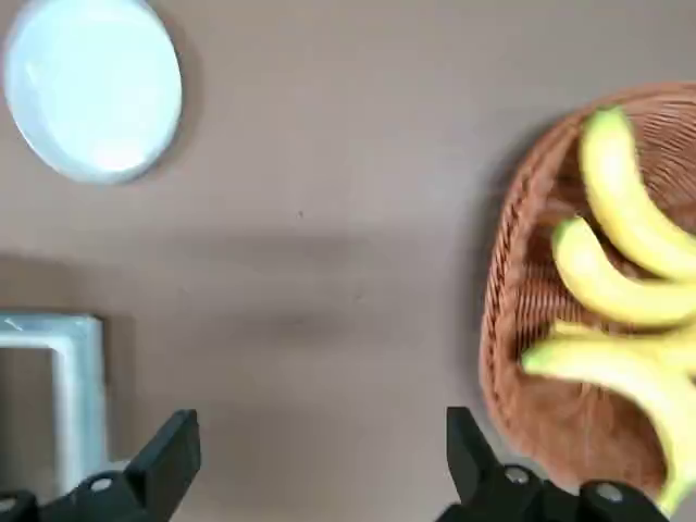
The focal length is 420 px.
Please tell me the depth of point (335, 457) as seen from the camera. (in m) 0.458 metres, roughly.
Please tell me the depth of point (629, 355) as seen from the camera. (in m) 0.344 metres, roughly.
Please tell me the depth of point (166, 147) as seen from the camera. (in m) 0.433 metres, roughly.
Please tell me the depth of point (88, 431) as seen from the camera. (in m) 0.454 metres, roughly.
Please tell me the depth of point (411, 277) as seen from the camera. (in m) 0.428 metres, roughly.
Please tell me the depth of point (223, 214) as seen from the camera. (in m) 0.441 metres, roughly.
